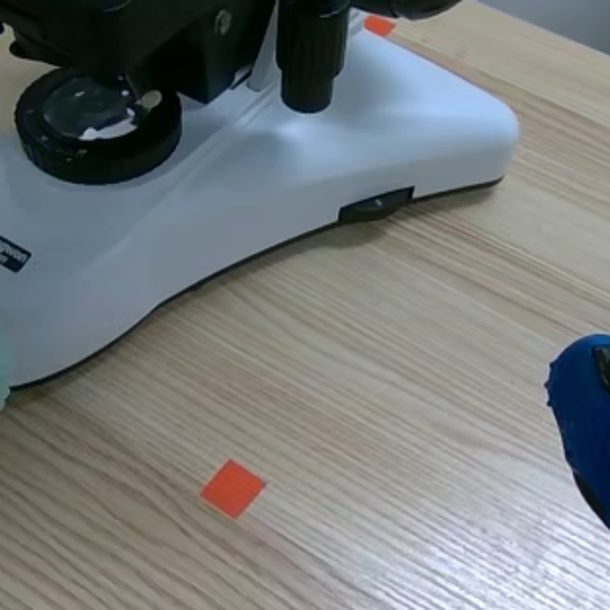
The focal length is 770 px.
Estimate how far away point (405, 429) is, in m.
0.333
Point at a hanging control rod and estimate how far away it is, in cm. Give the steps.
Pixel: (319, 26)
Edges: (277, 19), (346, 23)
Apparent size = √((346 - 277)² + (23 - 19)²) = 69 px
True size ≈ 2.5 cm
Distance from the camera = focal length · true size / apparent size = 770 · 2.5 / 69 = 27.9 cm
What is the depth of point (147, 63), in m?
0.311
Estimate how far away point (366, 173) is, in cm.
36.7
